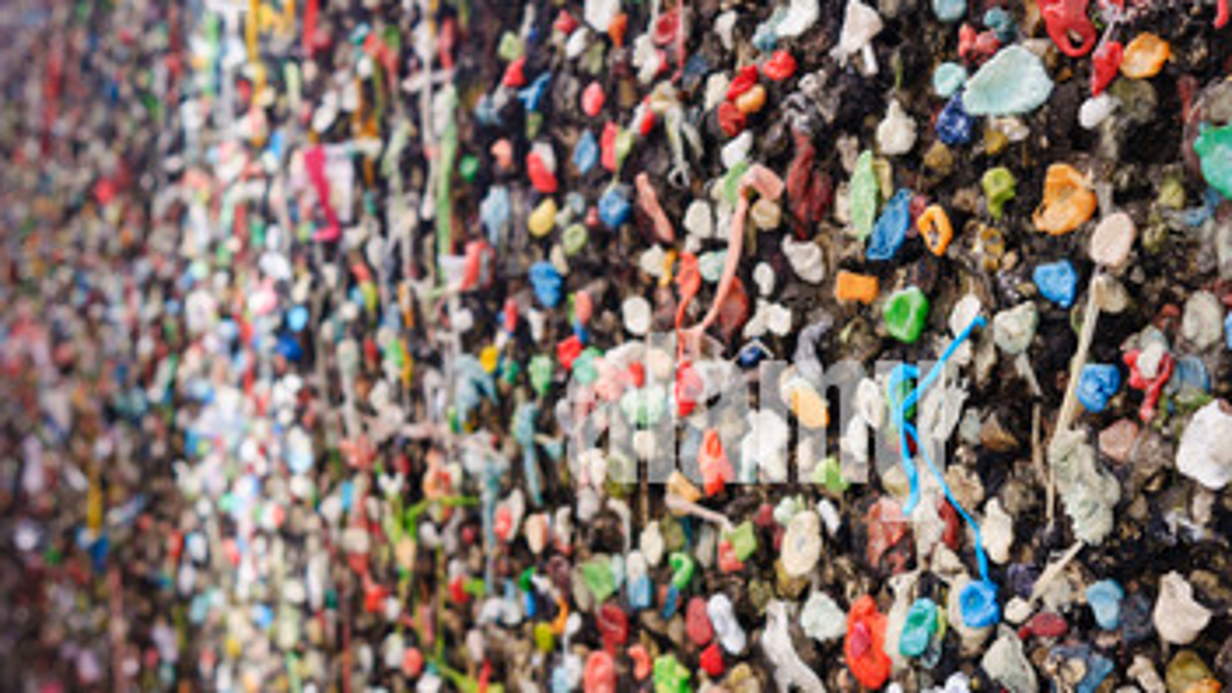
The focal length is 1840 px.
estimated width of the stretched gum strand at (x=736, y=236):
7 mm
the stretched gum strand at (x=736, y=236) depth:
805 mm
